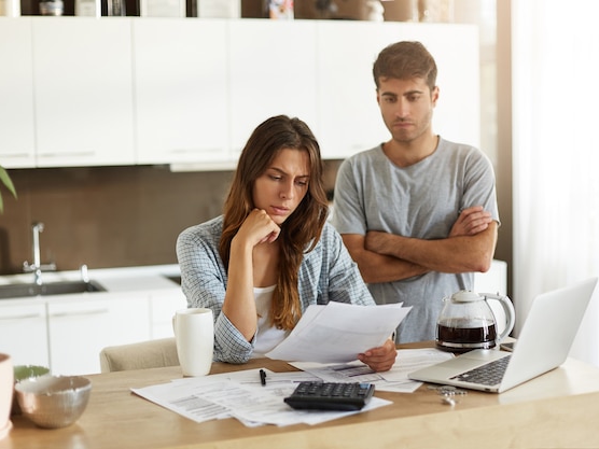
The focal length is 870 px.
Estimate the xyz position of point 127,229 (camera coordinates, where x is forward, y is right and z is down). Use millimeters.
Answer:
(4536, -899, 28)

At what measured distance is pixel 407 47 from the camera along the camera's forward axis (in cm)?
270

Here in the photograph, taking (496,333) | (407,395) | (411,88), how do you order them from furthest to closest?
1. (411,88)
2. (496,333)
3. (407,395)

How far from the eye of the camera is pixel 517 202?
15.2 feet

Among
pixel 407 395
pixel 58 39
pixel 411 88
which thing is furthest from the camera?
pixel 58 39

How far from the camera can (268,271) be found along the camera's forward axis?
2.37 metres

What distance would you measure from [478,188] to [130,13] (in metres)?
2.37

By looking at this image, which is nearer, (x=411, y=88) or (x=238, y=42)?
(x=411, y=88)

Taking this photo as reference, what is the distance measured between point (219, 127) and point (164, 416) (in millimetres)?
2668

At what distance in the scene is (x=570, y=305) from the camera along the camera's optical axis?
6.36ft

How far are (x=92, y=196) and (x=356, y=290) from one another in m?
2.41

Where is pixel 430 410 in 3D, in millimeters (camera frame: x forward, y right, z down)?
(1726, 261, 371)

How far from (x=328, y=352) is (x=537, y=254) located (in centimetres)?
273

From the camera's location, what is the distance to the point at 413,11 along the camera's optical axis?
189 inches

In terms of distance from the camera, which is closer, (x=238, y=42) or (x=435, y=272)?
(x=435, y=272)

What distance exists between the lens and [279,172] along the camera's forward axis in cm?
229

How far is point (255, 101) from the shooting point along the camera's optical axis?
4266 millimetres

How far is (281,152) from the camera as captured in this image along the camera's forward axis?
2279 mm

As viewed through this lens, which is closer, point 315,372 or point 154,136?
point 315,372

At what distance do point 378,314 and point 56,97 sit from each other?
8.33ft

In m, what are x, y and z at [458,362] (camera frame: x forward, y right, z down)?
(2.03, 0.37, 0.32)

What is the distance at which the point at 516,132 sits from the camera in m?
4.60

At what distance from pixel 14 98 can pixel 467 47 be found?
233 cm
